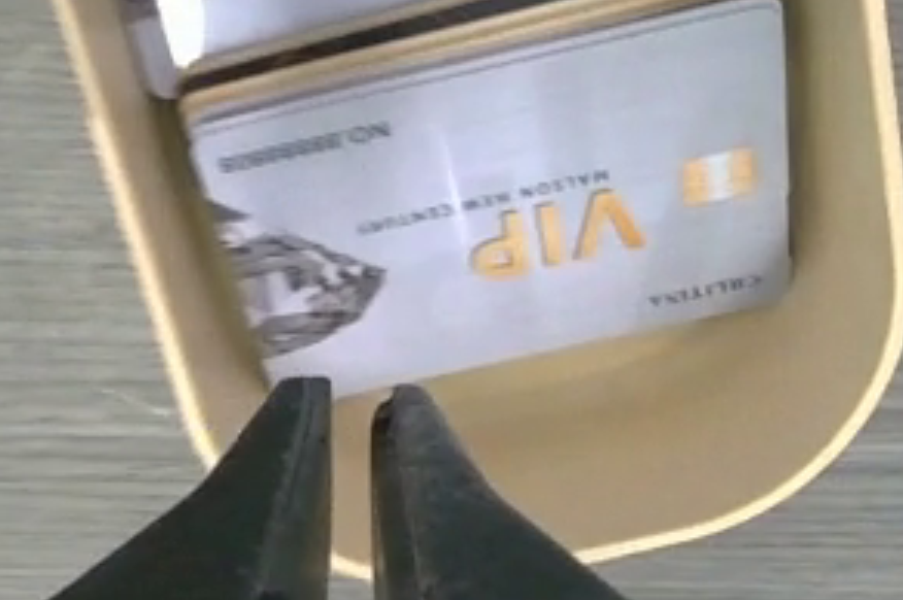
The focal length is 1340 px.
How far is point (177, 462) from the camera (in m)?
0.24
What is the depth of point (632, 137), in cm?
19.3
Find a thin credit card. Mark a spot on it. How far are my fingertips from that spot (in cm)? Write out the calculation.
Where the fingertips would meet: at (343, 411), depth ≈ 14.9 cm
Thin credit card: at (490, 208), depth ≈ 19.7 cm
Ahead = object depth - fingertip depth = 19.7 - 14.9 = 4.8 cm
Right of the fingertips ≈ 2.1 cm
Down from the fingertips ≈ -2.4 cm
Total distance = √(ahead² + right² + down²) = √(4.8² + 2.1² + (-2.4)²) = 5.8 cm
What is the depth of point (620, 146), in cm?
19.3
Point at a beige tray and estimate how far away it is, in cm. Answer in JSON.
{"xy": [644, 434], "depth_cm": 20.3}
